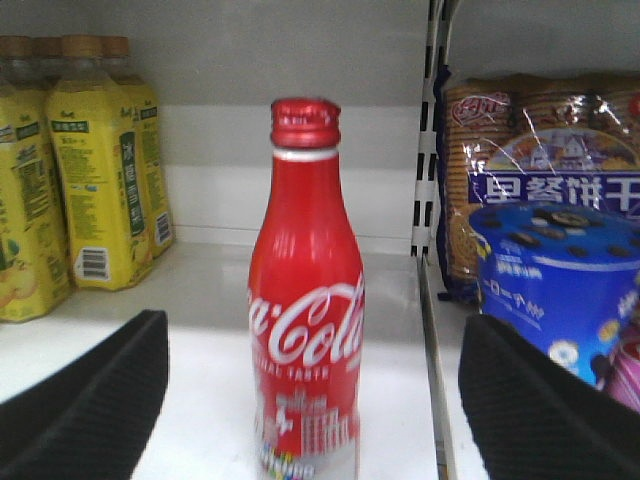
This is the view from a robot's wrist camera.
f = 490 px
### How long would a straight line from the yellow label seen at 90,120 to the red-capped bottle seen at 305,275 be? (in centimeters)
28.4 cm.

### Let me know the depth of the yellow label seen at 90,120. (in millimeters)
394 mm.

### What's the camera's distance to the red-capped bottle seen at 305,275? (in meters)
0.197 m.

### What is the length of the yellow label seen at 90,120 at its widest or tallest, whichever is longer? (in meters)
0.171 m.

